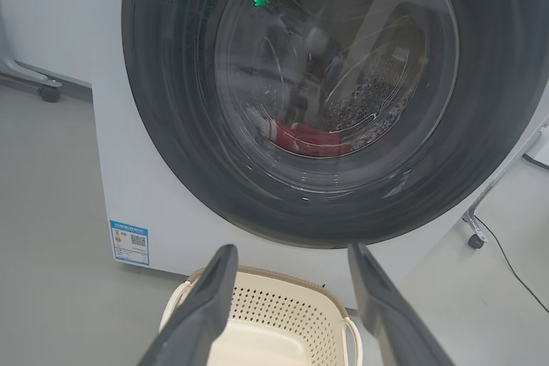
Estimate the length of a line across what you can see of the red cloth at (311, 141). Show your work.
Actual size ≈ 12.1 cm
Edges: (277, 133), (348, 151)
Size in the image = √((348 − 277)² + (151 − 133)²) = 73 px
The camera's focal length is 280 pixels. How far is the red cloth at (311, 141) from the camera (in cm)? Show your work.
Distance = focal length × actual size / size in the image = 280 × 12.1 / 73 = 46.4 cm
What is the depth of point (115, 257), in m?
0.52
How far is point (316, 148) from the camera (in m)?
0.47
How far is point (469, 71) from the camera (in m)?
0.32
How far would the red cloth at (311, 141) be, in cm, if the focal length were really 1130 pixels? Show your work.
Distance = focal length × actual size / size in the image = 1130 × 12.1 / 73 = 187.3 cm
